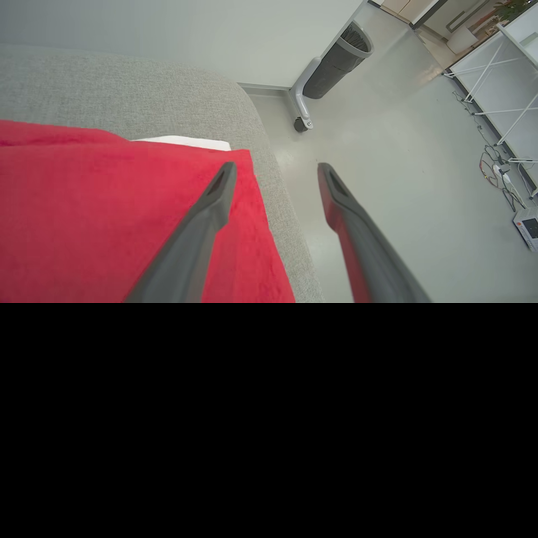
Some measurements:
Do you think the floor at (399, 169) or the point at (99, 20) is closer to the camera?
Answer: the point at (99, 20)
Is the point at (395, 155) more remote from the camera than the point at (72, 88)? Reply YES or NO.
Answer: YES
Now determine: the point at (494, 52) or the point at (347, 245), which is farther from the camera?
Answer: the point at (494, 52)
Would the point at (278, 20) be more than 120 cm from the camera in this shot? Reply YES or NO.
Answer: NO
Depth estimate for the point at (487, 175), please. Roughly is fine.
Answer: approximately 165 cm
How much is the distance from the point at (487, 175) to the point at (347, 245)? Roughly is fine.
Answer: approximately 238 cm
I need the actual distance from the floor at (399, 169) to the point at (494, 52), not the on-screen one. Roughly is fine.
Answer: approximately 260 cm
